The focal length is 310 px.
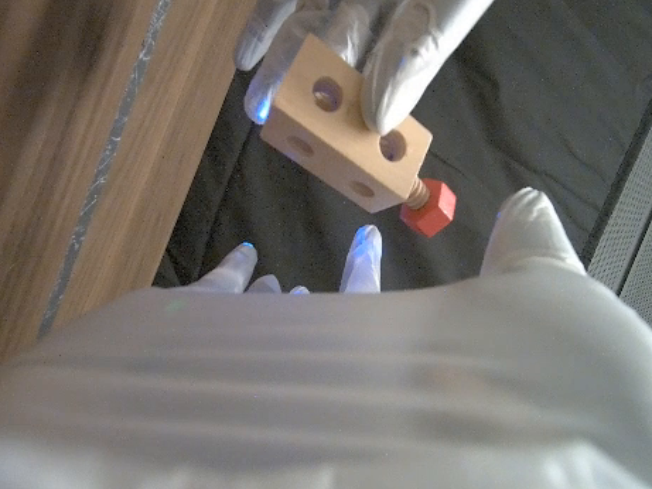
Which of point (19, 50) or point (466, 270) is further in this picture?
point (466, 270)

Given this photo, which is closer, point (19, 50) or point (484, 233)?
point (19, 50)

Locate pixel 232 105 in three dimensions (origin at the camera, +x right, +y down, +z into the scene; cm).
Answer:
(-15.2, -21.0, 52.6)

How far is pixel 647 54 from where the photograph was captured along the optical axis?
69.1 cm

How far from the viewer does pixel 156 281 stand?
0.522 m

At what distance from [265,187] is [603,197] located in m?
0.740

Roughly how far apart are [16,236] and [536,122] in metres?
0.810

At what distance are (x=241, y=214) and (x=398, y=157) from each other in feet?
1.499

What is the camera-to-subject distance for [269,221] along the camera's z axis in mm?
552

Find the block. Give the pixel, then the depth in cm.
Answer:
(344, 125), 11.3 cm

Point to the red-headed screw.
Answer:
[426,207]

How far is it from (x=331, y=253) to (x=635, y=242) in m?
1.404

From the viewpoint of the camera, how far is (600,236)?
0.705 metres

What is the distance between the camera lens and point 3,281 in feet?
0.685

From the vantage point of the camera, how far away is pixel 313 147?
0.117m

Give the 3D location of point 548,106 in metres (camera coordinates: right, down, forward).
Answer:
(0.460, -0.263, 0.656)

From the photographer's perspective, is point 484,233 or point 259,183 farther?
point 484,233

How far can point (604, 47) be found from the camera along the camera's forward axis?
2.200 feet

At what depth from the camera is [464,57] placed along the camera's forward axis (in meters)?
0.613
